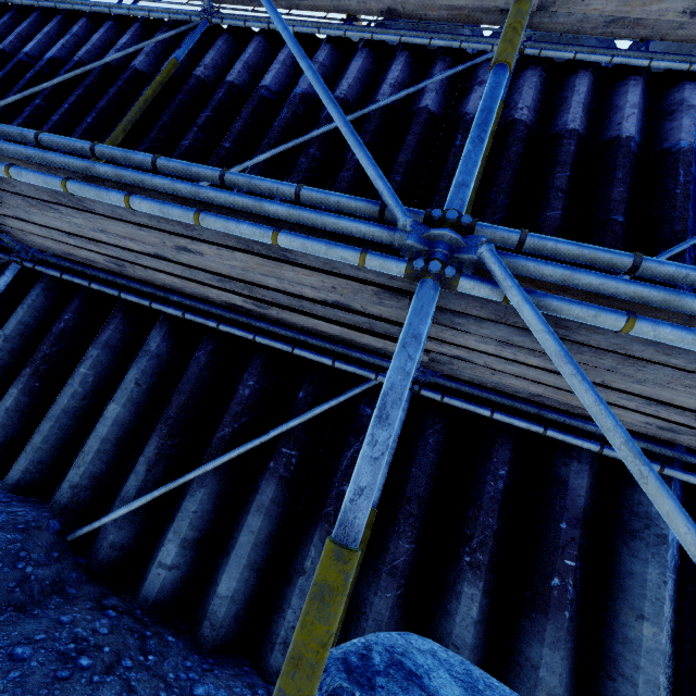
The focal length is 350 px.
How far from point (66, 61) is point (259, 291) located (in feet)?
19.2

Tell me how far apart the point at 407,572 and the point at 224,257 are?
2.32 meters

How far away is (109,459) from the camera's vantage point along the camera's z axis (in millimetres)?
2836

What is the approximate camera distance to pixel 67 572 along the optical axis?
91.0 inches

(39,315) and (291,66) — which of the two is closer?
(39,315)

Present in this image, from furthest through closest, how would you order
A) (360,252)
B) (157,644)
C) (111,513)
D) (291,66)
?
(291,66) → (111,513) → (157,644) → (360,252)

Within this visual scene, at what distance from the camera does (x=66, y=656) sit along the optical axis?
1747 mm

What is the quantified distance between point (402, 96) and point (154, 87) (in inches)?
118

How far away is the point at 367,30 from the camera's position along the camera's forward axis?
4.23m

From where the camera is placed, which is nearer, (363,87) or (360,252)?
(360,252)

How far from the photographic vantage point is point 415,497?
242 centimetres

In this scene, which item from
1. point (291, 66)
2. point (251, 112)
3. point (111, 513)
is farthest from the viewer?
point (291, 66)

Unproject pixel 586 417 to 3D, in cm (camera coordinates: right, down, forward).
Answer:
(170, 49, 248)

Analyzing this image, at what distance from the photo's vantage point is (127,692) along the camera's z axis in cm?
171

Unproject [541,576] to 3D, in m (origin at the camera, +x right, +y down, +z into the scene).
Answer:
(1.23, 1.46, 2.22)

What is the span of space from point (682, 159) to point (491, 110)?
315 centimetres

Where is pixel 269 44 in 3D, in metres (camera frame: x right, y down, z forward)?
(-1.05, -4.07, 4.66)

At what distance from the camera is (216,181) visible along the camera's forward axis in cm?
147

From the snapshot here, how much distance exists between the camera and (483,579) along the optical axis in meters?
2.21

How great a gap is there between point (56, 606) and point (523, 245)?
122 inches

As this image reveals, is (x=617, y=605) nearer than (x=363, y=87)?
Yes

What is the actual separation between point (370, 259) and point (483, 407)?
5.52 feet

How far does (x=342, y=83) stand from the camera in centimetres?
409
